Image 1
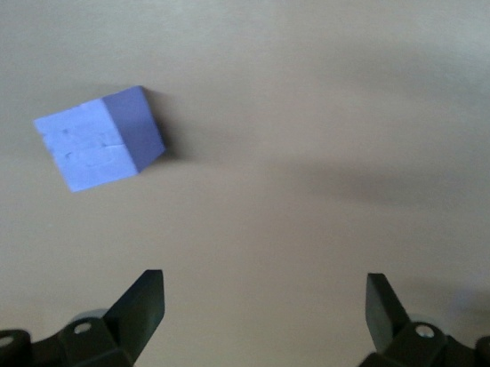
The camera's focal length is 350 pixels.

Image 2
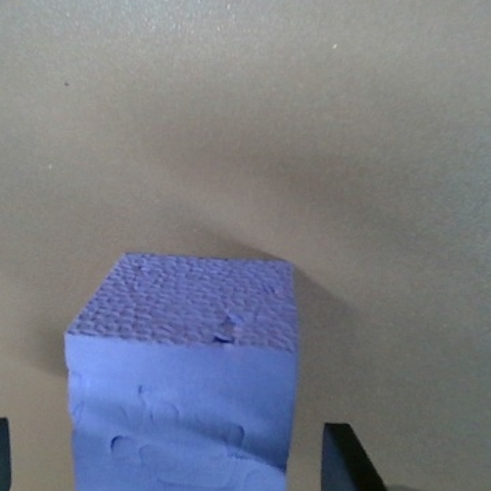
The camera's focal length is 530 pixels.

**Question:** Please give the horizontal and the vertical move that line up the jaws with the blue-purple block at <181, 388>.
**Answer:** Right 6mm, then up 29mm

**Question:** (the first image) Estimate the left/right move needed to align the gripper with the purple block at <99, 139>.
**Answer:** Left 129mm

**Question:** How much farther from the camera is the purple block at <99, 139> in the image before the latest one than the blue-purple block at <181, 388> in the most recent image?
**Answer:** 118mm

